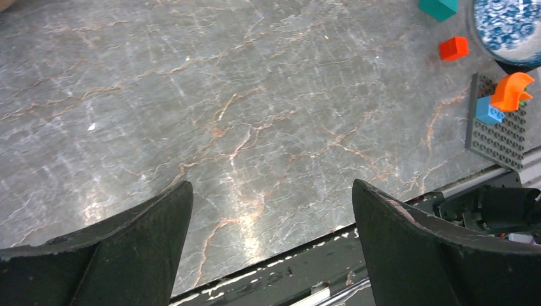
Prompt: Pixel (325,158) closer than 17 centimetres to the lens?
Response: Nope.

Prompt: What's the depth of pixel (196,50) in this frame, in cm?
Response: 27.2 centimetres.

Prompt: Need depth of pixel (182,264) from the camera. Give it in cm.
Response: 24.7 centimetres.

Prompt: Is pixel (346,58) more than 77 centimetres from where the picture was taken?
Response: Nope.

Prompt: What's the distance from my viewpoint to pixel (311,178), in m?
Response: 0.307 metres.

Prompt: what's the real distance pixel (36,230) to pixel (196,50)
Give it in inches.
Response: 8.0 inches.

